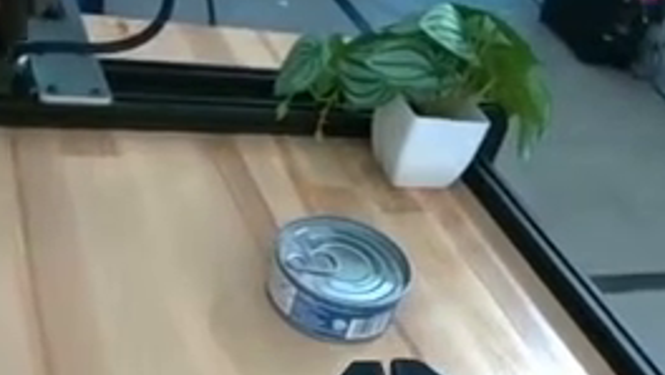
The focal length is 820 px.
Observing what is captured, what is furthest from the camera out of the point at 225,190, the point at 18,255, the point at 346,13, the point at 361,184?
the point at 346,13

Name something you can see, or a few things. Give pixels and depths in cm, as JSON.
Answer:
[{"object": "plant", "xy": [424, 84], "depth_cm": 58.2}]

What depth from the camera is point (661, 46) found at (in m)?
3.559

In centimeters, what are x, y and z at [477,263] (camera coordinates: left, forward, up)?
(-10.5, 59.4, -5.5)

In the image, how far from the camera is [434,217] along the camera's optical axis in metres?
0.627

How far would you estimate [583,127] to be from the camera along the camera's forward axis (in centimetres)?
301.1

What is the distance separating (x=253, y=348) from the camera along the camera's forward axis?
1.510 feet

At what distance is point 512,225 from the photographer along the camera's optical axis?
2.074 feet

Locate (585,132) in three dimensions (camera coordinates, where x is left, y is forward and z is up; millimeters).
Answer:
(-906, 2977, 194)

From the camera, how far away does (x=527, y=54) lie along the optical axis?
0.598 m

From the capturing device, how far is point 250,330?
47.1 cm

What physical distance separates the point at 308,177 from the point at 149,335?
0.216 meters

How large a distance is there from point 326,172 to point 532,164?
213.0 cm

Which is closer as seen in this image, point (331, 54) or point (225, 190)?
point (225, 190)

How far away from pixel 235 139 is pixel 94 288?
20.9 cm

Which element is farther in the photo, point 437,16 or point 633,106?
point 633,106

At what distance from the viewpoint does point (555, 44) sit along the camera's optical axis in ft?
12.006

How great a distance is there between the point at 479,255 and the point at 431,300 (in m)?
0.076
